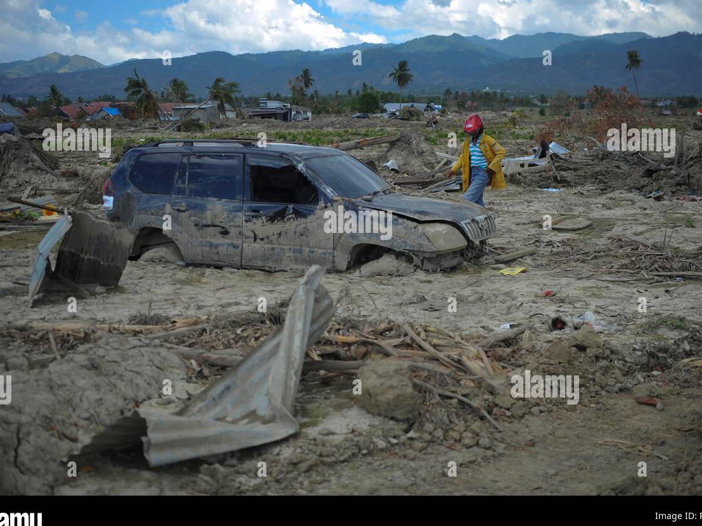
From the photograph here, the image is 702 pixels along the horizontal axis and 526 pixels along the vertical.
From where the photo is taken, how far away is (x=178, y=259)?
879 centimetres

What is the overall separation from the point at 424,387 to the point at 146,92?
6279cm

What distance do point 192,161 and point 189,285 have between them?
1.77m

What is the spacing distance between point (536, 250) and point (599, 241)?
1.40 m

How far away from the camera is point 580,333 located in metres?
5.71

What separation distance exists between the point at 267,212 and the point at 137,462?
15.4ft

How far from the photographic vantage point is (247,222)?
324 inches

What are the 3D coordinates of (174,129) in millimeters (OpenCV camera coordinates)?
(-13164, -9979, 47838)

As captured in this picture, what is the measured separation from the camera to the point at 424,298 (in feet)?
23.6

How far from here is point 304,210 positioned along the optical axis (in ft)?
26.3

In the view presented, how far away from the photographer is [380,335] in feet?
18.8

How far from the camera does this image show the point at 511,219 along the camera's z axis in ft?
44.2

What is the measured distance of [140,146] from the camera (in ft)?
29.5

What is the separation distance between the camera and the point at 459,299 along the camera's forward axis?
287 inches

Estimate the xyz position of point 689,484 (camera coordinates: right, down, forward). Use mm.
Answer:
(1990, 1305, 3773)

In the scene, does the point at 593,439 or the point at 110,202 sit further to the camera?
the point at 110,202

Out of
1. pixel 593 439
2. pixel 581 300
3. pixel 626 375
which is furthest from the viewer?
pixel 581 300

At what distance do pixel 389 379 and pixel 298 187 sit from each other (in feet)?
13.3

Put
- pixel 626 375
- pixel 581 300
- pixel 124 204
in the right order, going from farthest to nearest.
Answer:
pixel 124 204
pixel 581 300
pixel 626 375

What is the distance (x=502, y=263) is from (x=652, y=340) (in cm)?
323

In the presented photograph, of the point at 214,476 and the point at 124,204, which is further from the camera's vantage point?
the point at 124,204

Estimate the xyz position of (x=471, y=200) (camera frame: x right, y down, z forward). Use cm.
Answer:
(193, -100, 1020)

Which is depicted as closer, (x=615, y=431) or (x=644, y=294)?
(x=615, y=431)
